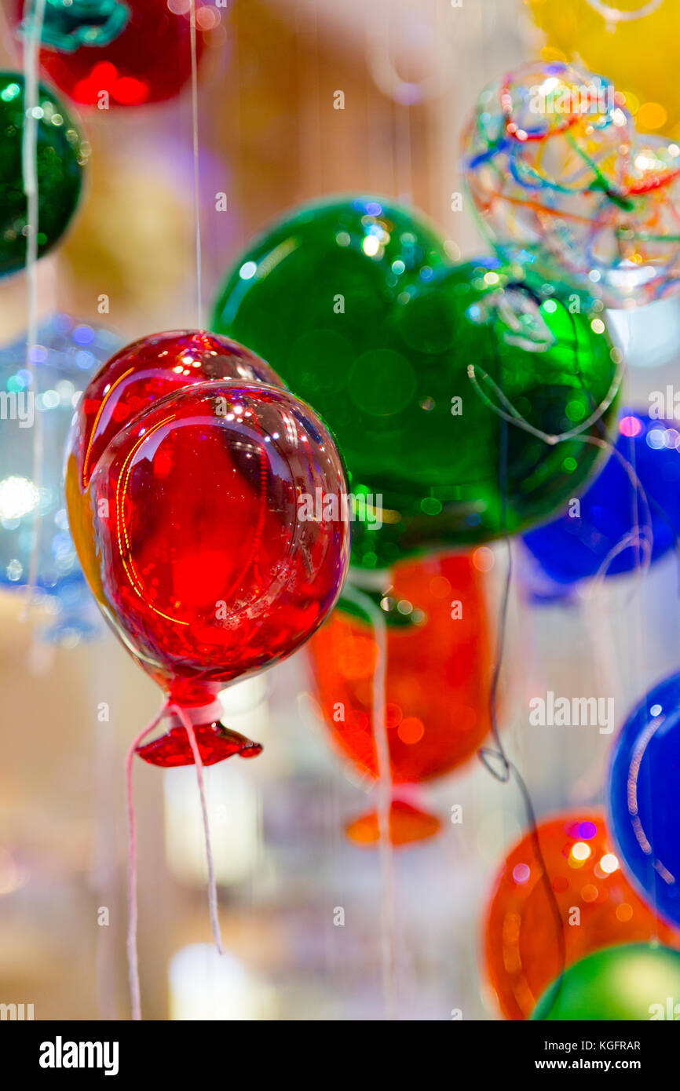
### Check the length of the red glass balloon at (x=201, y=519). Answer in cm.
10.3 cm

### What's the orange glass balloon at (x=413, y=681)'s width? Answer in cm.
6.3 cm

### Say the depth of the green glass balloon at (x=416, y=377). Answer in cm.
47.2 cm

